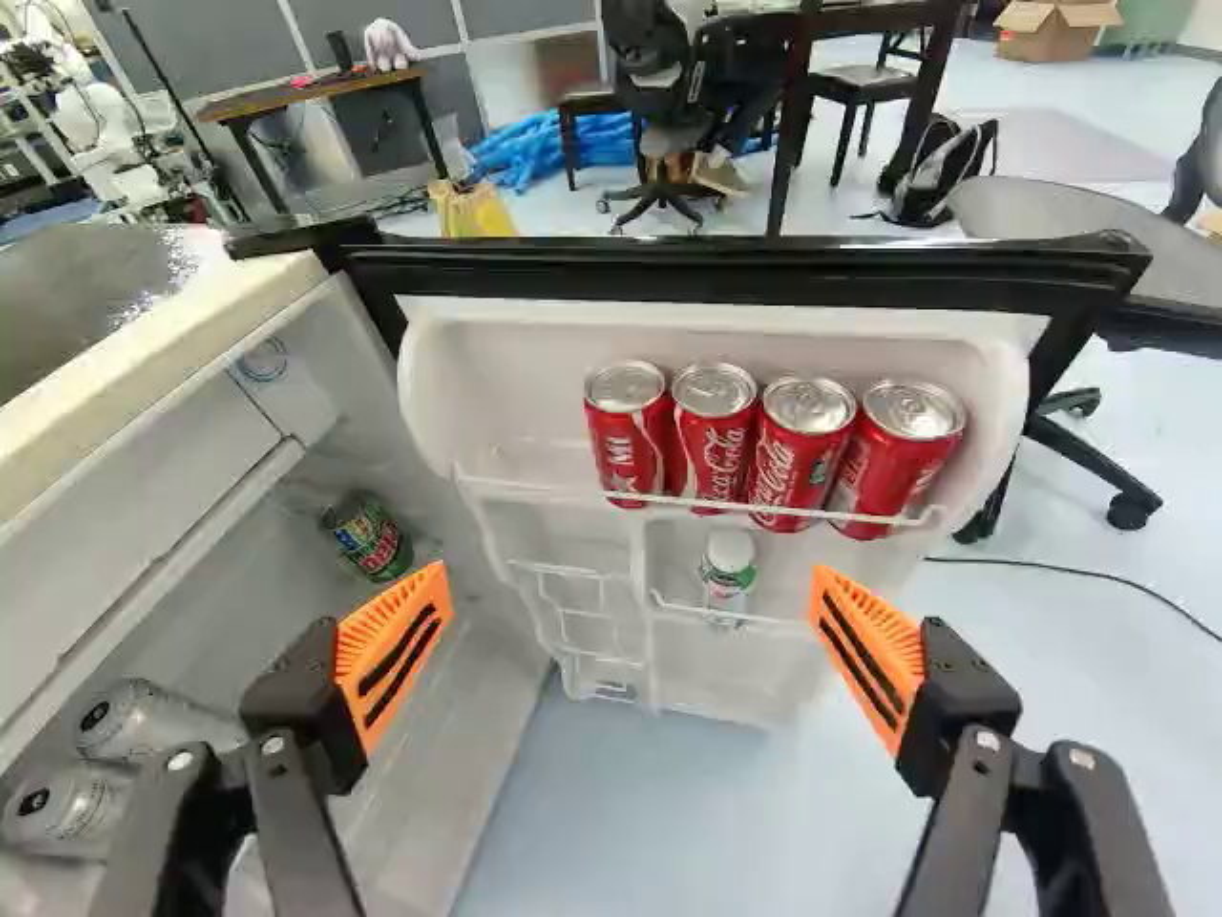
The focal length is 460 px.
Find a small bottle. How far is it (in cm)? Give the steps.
Location: (728, 564)
Endpoints: (701, 578), (755, 578)
Size in pixels = 755 - 701 = 54 px
Physical size ≈ 4.8 cm
Depth = focal length * physical size / size in pixels = 460 * 4.8 / 54 = 40.9 cm
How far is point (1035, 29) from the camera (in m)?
4.035
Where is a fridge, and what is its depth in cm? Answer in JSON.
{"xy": [188, 428], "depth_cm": 32.1}
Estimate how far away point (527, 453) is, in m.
0.406
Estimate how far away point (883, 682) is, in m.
0.130
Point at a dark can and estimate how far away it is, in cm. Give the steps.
Location: (909, 428)
Endpoints: (880, 515), (923, 383)
Size in pixels = sqrt((923 - 880)^2 + (515 - 383)^2) = 139 px
Physical size ≈ 8.4 cm
Depth = focal length * physical size / size in pixels = 460 * 8.4 / 139 = 27.8 cm
